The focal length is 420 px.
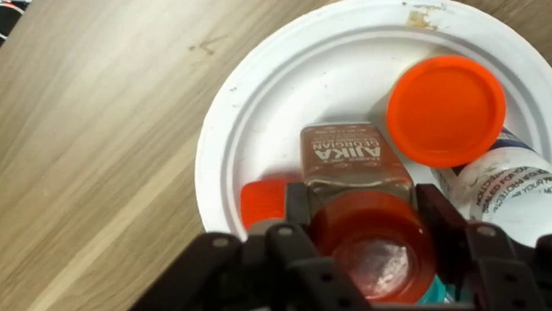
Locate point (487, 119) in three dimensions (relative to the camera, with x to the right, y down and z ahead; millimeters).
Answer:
(94, -16, 185)

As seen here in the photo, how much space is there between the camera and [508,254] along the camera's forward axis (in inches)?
4.41

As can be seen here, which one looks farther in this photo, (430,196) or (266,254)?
(430,196)

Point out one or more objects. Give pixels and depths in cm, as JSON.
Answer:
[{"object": "orange-lidded tub", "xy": [446, 111], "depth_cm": 18.8}]

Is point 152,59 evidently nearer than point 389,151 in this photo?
No

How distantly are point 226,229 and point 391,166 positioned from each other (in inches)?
5.21

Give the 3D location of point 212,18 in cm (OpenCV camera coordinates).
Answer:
(-3.6, -7.7, 23.8)

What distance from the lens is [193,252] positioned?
0.114 metres

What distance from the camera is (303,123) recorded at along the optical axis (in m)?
0.251

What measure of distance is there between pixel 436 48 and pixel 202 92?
13.4 cm

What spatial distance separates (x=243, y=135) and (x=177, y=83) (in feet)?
0.168

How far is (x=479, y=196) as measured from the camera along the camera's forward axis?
0.585ft

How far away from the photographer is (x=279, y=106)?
0.807ft

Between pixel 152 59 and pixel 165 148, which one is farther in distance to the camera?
pixel 165 148

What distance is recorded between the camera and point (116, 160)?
27.9 centimetres

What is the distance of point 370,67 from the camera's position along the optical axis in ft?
0.770

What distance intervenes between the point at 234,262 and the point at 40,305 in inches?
11.55

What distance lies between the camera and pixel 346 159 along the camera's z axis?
175mm
